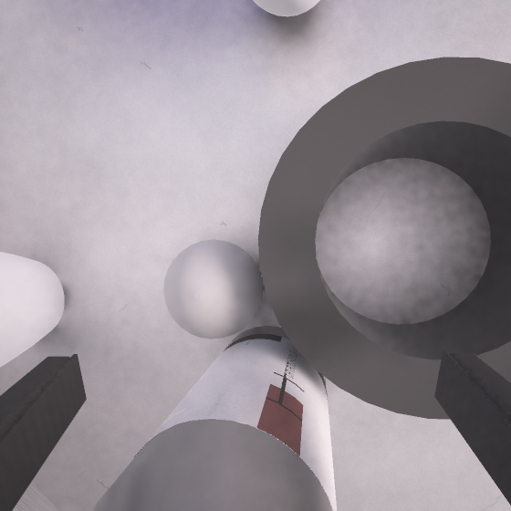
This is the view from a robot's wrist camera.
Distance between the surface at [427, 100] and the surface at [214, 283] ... 9.4cm
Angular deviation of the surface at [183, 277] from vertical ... 65 degrees
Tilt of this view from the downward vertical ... 10 degrees
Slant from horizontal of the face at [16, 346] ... 81 degrees
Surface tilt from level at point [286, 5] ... 89 degrees
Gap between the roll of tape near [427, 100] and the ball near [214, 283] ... 0.5cm
